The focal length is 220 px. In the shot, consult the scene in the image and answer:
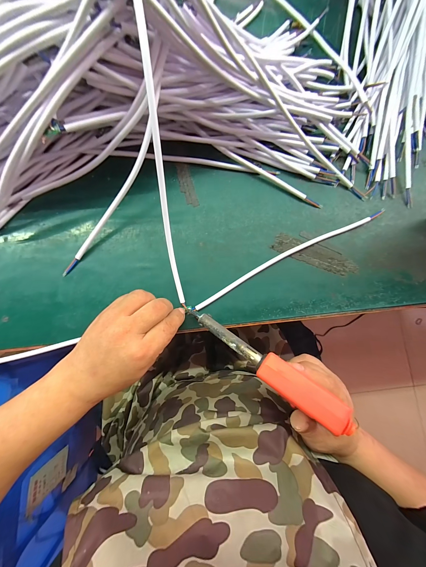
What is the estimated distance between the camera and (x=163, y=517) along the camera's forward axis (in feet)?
0.611

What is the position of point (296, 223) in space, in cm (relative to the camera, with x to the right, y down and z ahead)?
(11.8, -8.5, 30.2)

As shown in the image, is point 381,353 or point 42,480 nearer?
point 42,480

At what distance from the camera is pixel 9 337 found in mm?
262

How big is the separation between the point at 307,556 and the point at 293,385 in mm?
115

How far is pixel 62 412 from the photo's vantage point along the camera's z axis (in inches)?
7.98

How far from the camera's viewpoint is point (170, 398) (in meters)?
0.333

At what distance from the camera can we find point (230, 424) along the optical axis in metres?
0.245

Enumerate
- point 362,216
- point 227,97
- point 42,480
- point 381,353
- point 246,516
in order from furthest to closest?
point 381,353 → point 42,480 → point 362,216 → point 227,97 → point 246,516

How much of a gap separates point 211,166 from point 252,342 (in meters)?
0.313

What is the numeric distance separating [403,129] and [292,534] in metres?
0.501

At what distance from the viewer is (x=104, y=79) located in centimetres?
20.6

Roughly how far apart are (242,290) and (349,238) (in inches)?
6.78

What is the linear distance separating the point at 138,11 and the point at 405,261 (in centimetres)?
39.7

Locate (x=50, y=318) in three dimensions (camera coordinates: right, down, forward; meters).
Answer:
(-0.199, 0.043, 0.264)

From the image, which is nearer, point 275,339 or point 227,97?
point 227,97

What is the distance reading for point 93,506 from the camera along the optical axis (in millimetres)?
192

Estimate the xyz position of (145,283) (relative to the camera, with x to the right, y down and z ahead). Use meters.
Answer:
(-0.087, 0.000, 0.277)

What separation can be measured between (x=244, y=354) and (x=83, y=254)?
9.29 inches

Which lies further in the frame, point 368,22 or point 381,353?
point 381,353

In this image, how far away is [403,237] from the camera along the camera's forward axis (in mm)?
310

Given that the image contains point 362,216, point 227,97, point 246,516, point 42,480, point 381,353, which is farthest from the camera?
point 381,353

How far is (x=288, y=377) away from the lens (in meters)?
0.196
